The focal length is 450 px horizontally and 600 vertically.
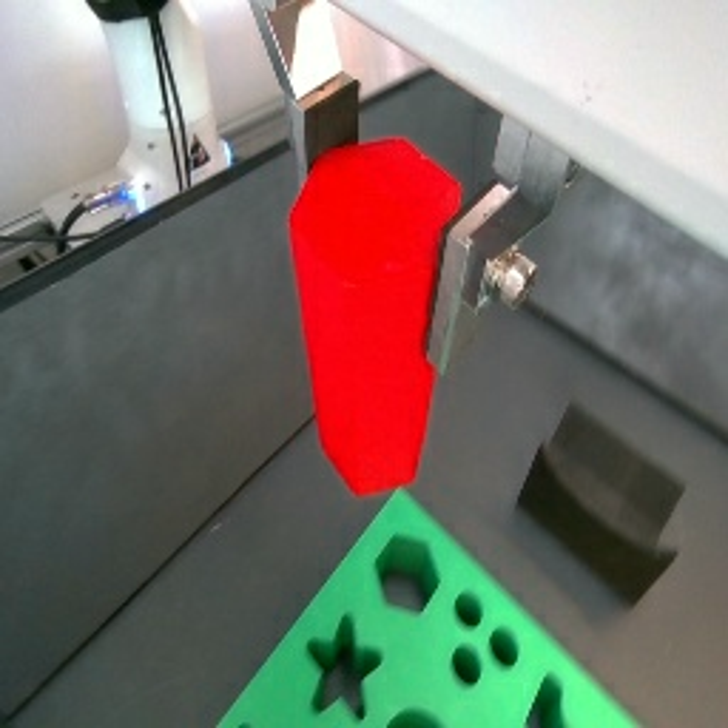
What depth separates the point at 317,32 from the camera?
12.9cm

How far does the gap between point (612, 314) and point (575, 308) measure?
0.04 metres

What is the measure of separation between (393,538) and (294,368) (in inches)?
7.22

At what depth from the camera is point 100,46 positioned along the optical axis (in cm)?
75.9

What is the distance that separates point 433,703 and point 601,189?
52.6cm

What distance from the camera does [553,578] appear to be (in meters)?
0.41

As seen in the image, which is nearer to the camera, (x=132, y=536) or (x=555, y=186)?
(x=555, y=186)

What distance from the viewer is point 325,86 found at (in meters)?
0.14

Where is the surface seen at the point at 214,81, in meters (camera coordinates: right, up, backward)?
(-0.300, 0.459, -0.944)

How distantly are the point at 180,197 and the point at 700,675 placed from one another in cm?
56.6

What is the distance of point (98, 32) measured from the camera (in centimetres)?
74.9

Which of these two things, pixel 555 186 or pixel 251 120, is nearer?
pixel 555 186

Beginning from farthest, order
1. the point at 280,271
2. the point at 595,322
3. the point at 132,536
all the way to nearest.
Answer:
the point at 595,322, the point at 280,271, the point at 132,536

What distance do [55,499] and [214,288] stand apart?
19.4cm

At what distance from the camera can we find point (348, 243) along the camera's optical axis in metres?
0.12

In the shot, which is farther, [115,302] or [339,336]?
[115,302]

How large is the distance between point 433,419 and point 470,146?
1.128 ft

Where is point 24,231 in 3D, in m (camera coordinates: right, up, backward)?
(-0.540, 0.166, -0.719)

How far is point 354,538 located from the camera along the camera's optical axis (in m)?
0.43

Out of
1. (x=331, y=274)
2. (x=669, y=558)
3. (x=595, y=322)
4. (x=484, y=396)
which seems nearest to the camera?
(x=331, y=274)

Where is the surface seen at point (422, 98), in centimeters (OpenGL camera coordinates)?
(9.3, 28.1, -61.7)

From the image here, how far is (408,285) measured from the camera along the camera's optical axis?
4.71 inches

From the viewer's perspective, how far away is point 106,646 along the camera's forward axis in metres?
0.37
